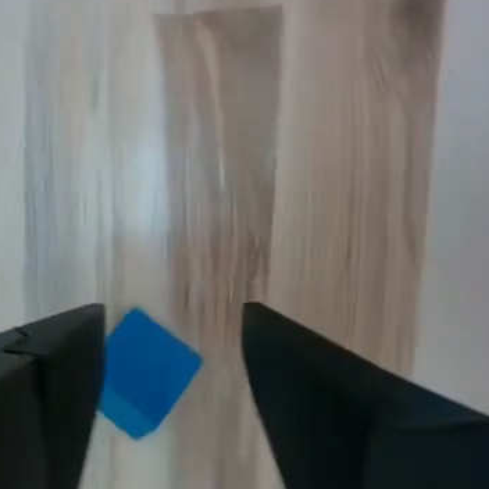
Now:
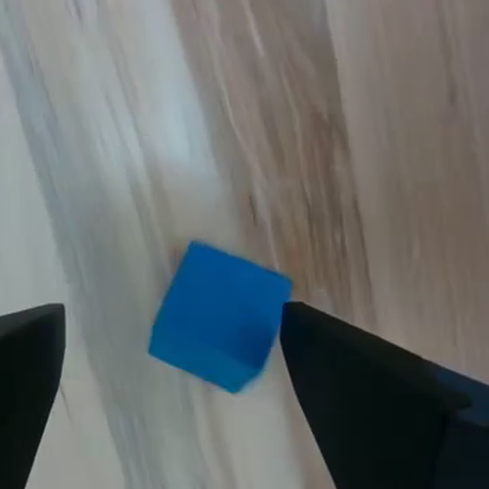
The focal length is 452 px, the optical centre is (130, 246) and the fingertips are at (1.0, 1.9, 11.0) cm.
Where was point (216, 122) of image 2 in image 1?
[175, 224]
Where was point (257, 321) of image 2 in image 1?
[167, 385]
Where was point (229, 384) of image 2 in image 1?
[134, 432]
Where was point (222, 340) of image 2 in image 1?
[135, 393]
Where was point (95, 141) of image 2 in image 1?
[78, 204]
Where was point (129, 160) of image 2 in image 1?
[101, 228]
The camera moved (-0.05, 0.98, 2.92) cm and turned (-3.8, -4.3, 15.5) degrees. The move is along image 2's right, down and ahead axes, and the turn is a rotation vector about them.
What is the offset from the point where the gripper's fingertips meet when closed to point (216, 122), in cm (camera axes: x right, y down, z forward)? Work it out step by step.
In image 1: (175, 224)
Lens distortion: small
Without the rotation = (175, 224) rotated by (3.8, 4.3, -15.5) degrees = (198, 178)
Shift in y = 178 − 122 = 56 px
Pixels from centre = 178 − 246 = -68 px
Depth = (focal length × move down − pixels from centre × move ahead) / shift = (452 × 0.98 − (-68) × 2.92) / 56 = (442.96 − (-198.56)) / 56 = 641.52 / 56 = 11.5 cm
Right of the camera = (x − centre x) × depth / focal length = (216 − 130) × 11.5 / 452 = 2.2 cm
Down from the camera = (y − centre y) × depth / focal length = (122 − 246) × 11.5 / 452 = -3.2 cm
From the fingertips = (right, down, depth) − fingertips = (2.2, -3.2, 11.5) − (1.0, 1.9, 11.0) = (1.2, -5.1, 0.5) cm
Would closing now pinch that exact spot? no
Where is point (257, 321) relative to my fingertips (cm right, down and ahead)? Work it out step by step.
In image 1: (167, 385)
Lens distortion: small
Without the rotation = (167, 385) rotated by (3.8, 4.3, -15.5) degrees = (232, 335)
Shift in x = 232 − 257 = -25 px
Pixels from centre = 232 − 130 = 102 px
Depth = (focal length × move right − pixels from centre × move ahead) / shift = (452 × (-0.05) − 102 × 2.92) / (-25) = (-22.6 − 297.84) / (-25) = -320.44 / (-25) = 12.8 cm
Right of the camera = (x − centre x) × depth / focal length = (257 − 130) × 12.8 / 452 = 3.6 cm
Down from the camera = (y − centre y) × depth / focal length = (321 − 246) × 12.8 / 452 = 2.1 cm
From the fingertips = (right, down, depth) − fingertips = (3.6, 2.1, 12.8) − (1.0, 1.9, 11.0) = (2.6, 0.2, 1.8) cm
Would closing now pinch that exact spot? no
